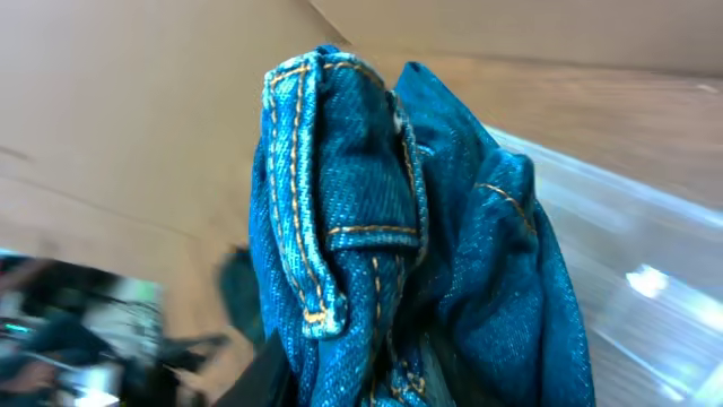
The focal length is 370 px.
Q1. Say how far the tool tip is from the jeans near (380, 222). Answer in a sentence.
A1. Distance from the claw tips to the jeans near (380, 222) is estimated at 4.1 centimeters.

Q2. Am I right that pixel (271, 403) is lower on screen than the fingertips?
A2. Yes.

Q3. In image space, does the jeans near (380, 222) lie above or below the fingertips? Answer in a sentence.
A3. The jeans near (380, 222) appears above the fingertips in the 2D image.

